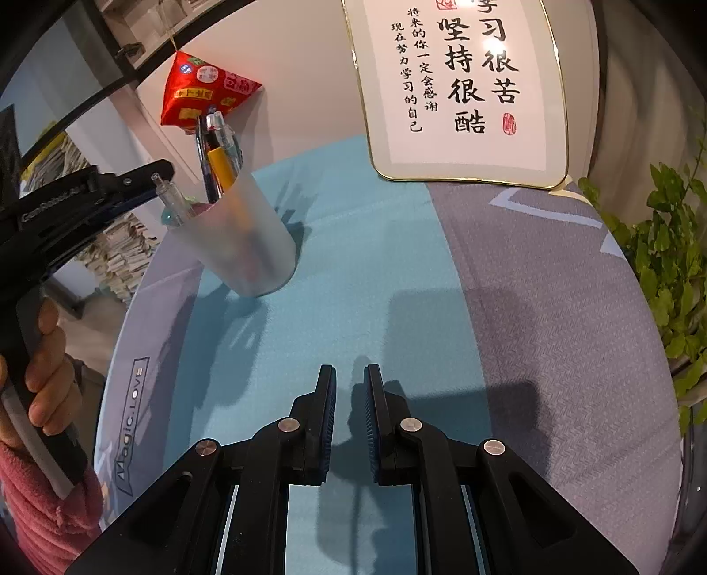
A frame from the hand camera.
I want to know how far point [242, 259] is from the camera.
The depth of point [242, 259] is 18.9 cm.
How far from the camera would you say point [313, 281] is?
Point [313, 281] lies at roughly 21.4 cm from the camera.
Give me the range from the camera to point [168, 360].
The camera sees point [168, 360] at a depth of 22.6 cm.
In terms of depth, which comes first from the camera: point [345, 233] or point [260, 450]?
Between point [260, 450] and point [345, 233], the nearer to the camera turns out to be point [260, 450].
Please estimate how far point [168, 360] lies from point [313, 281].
Taking depth into account, point [168, 360] and point [313, 281] are 17.2 cm apart.
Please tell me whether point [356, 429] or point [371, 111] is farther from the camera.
Of the two, point [356, 429] and point [371, 111], the farther is point [371, 111].
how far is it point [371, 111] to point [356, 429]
Straight-line distance, point [371, 111] to point [356, 429]: 26.5 cm.
